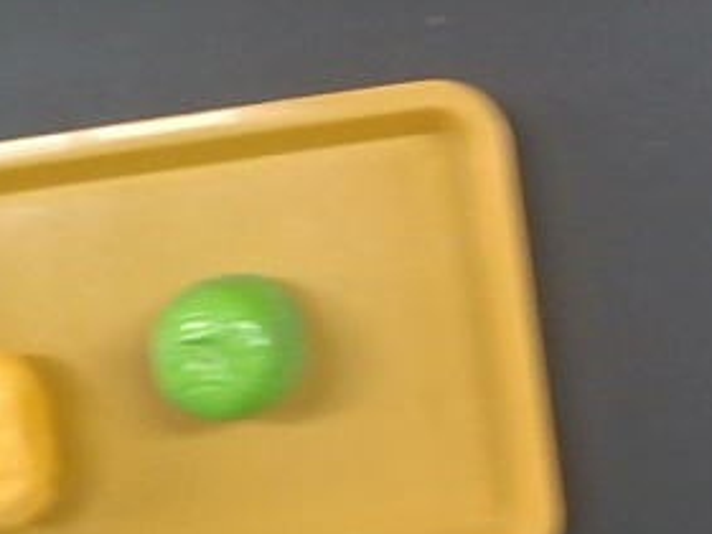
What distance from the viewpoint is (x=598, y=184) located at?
523mm

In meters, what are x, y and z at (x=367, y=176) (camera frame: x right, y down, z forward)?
(0.008, -0.048, 0.535)

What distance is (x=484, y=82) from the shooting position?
0.528 m

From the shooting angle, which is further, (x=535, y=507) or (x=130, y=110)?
(x=130, y=110)

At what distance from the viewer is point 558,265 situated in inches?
20.71

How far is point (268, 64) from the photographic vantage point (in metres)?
0.540

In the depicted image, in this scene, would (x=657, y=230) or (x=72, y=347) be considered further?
(x=72, y=347)

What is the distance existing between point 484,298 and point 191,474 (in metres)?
0.187

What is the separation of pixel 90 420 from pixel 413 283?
192 mm

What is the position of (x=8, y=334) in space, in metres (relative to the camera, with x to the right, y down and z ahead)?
(-0.186, 0.037, 0.558)

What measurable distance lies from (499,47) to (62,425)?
1.031ft

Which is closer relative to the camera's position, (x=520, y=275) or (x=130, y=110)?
(x=520, y=275)

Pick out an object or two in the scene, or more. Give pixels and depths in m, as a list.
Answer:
- tray (390,197): 0.534 m

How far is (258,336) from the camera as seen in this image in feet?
1.613

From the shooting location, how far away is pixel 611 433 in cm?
52.5

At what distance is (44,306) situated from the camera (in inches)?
21.86

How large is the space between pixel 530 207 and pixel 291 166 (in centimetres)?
13.0

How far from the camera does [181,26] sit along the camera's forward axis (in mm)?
544
